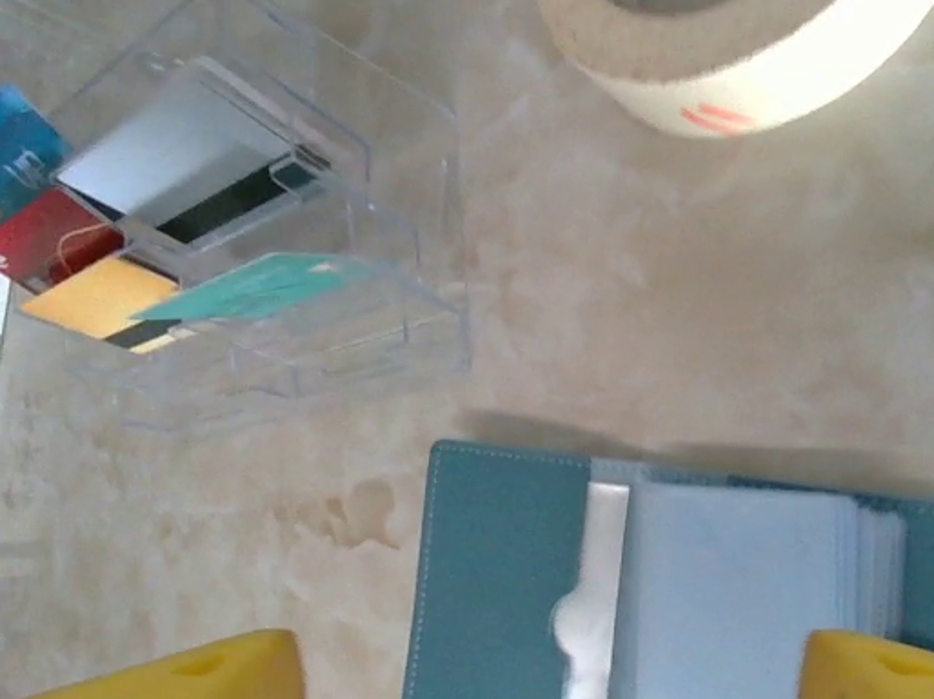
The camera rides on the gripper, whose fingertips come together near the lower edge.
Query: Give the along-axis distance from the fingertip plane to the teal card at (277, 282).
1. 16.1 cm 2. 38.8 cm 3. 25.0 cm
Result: 1
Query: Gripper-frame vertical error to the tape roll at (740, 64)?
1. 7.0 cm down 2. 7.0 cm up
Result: 2
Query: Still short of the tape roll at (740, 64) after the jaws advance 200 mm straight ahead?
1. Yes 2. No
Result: 2
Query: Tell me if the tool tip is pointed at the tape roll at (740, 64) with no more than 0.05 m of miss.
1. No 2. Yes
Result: 1
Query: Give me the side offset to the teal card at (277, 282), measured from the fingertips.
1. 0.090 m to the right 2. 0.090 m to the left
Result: 2
